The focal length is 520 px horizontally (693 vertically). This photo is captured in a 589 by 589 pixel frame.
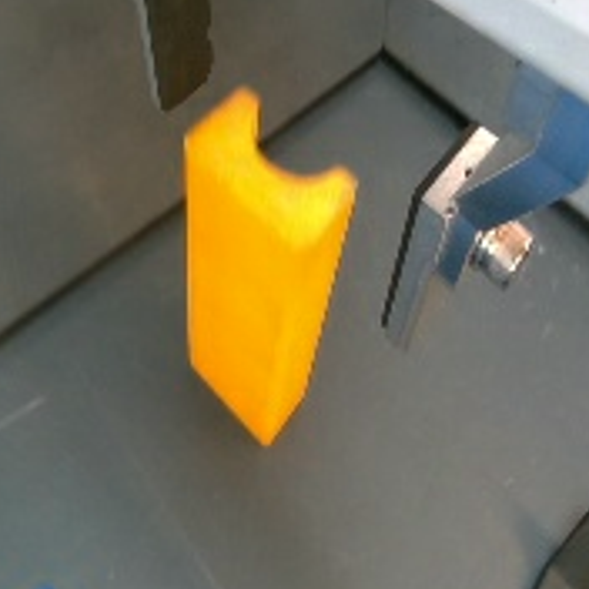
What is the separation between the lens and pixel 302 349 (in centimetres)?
19.5

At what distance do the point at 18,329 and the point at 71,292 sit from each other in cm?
2.7

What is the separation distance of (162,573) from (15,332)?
4.17 inches

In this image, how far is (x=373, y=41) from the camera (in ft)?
1.132

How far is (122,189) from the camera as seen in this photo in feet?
0.812

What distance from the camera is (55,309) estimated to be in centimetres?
23.7

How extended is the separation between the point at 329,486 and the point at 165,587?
0.072 metres

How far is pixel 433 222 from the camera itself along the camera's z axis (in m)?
0.118

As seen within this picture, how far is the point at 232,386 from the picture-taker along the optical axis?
8.46 inches

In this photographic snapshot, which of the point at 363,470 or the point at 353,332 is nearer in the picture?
the point at 363,470

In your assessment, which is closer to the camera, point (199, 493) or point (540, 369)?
point (199, 493)

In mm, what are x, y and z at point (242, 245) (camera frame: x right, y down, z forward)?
(-16, -11, 162)

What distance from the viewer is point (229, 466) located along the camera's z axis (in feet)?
0.714

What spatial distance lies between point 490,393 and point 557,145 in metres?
0.177

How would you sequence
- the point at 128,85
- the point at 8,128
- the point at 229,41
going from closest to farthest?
1. the point at 8,128
2. the point at 128,85
3. the point at 229,41

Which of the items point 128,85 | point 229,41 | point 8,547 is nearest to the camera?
point 8,547

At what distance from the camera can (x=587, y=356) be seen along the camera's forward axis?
10.73 inches

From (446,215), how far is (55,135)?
184 millimetres

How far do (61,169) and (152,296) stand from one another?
6.0 centimetres

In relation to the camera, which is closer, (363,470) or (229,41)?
(363,470)

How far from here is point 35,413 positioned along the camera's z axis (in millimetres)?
214

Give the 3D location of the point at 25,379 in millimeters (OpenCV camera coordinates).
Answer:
(-118, 28, 220)

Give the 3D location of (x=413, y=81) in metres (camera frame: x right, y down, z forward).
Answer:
(0.079, -0.106, 0.351)
